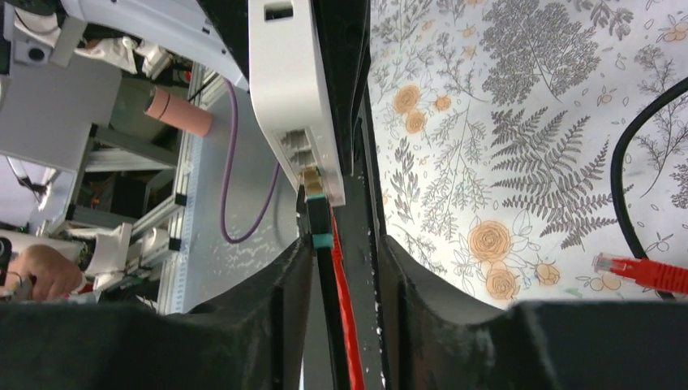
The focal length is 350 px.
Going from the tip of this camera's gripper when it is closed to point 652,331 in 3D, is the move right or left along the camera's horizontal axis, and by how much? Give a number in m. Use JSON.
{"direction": "right", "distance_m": 0.029}

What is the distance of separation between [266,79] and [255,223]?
48.6cm

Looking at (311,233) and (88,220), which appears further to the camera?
(88,220)

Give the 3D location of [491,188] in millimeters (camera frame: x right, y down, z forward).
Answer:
(143, -10, 348)

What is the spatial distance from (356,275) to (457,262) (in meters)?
0.129

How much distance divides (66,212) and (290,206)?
5.803 feet

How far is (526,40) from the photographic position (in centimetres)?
36.7

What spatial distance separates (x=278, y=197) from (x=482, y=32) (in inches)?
14.61

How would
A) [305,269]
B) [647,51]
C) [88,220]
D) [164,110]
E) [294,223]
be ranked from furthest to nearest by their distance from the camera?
1. [88,220]
2. [164,110]
3. [294,223]
4. [647,51]
5. [305,269]

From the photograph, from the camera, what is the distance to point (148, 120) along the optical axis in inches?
88.71

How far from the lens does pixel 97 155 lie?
2060mm

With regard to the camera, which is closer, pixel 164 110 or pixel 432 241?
pixel 432 241

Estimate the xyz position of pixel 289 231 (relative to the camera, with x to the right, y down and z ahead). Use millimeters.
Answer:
(-88, 50, 533)

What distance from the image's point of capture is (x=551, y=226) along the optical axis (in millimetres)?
304

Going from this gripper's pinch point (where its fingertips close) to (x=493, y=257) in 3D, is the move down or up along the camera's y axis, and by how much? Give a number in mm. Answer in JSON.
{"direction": "down", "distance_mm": 36}

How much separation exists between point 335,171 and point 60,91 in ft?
7.820

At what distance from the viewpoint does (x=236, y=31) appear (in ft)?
0.490

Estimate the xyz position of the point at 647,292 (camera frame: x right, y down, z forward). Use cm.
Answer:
(21.8, 6.8, 25.1)

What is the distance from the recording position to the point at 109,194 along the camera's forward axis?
2.406 metres

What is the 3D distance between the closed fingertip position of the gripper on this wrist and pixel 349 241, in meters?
0.304

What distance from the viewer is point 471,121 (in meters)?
0.383

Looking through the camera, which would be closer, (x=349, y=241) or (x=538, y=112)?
(x=538, y=112)

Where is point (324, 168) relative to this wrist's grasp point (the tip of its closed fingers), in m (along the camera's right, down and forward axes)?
(-0.009, -0.031, 0.002)

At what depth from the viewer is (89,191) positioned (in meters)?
2.463

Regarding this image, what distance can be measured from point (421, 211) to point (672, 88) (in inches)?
9.14

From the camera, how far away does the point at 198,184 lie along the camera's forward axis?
2.592ft

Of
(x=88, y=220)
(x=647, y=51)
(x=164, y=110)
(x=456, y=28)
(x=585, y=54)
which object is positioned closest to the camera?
(x=647, y=51)
